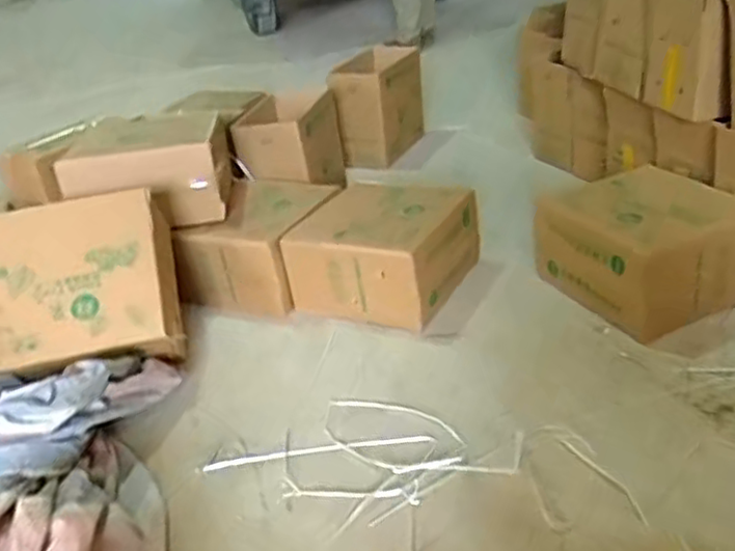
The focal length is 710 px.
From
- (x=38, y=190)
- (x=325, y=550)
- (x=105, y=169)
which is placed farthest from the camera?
(x=38, y=190)

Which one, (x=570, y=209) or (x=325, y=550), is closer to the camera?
(x=325, y=550)

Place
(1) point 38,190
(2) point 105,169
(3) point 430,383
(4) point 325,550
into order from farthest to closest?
(1) point 38,190 → (2) point 105,169 → (3) point 430,383 → (4) point 325,550

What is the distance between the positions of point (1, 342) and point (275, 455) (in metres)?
0.576

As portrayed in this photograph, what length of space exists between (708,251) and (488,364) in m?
0.520

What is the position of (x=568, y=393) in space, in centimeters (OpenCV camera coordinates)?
(37.6, 22.1, 132.1)

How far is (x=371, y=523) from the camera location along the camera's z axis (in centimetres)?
113.0

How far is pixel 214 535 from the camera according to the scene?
1.150 m

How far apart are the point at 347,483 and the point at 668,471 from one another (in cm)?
53.0

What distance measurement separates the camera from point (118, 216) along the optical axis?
148.9 cm

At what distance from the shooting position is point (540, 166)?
7.876 ft

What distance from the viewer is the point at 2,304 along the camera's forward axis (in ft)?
4.556

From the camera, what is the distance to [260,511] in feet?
3.896

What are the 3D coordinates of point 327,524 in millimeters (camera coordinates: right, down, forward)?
(-64, 400, 1152)

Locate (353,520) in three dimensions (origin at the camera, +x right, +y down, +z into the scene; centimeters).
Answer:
(-2.2, 39.2, 114.8)

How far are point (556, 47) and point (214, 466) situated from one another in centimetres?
176.0

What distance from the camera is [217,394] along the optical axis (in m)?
1.497

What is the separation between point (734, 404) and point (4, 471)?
1.239 metres

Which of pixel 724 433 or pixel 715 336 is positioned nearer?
pixel 724 433

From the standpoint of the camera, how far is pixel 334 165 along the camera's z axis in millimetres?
2378

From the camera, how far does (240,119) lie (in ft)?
6.761

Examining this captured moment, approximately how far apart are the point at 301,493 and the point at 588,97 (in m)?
1.424
